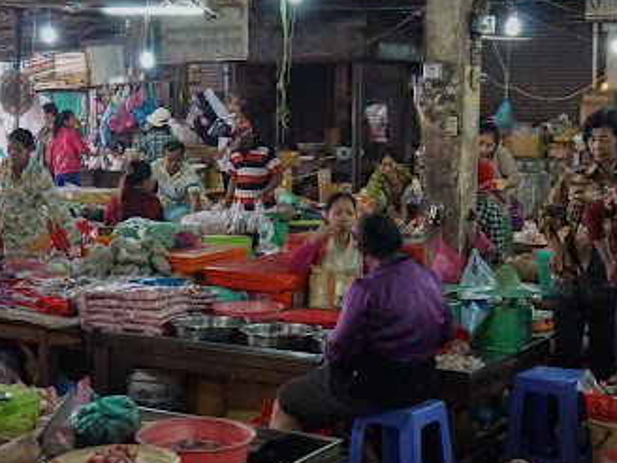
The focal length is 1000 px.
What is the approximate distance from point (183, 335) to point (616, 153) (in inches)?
118

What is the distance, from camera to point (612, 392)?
5489 mm

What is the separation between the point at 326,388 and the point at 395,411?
0.39m

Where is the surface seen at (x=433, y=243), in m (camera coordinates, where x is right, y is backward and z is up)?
(1.10, -8.97, -0.11)

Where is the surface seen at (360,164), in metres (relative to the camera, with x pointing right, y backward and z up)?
(0.83, -16.22, 1.08)

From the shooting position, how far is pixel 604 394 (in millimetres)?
5478

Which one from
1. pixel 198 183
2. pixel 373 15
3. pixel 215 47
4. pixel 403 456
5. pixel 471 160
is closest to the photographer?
pixel 403 456

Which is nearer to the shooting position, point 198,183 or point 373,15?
point 198,183

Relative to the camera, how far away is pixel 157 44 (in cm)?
1450

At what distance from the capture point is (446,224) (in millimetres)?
8854

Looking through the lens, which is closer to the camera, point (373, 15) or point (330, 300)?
point (330, 300)

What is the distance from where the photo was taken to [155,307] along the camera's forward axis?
6.67 m

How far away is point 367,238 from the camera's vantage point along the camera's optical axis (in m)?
5.29

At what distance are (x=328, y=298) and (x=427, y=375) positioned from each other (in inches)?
67.4

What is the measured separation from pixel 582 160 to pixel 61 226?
10401 millimetres

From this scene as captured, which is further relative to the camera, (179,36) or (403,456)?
(179,36)

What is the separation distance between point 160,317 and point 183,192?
14.1ft

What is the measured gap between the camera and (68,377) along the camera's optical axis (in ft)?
23.3

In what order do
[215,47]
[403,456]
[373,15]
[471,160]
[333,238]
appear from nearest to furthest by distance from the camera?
[403,456], [333,238], [471,160], [215,47], [373,15]

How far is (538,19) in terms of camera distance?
57.4 feet

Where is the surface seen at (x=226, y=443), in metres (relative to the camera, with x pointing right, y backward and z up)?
(-0.32, -3.90, -0.82)

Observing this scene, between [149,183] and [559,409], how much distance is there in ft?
16.1

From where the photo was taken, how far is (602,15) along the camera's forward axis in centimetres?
1646
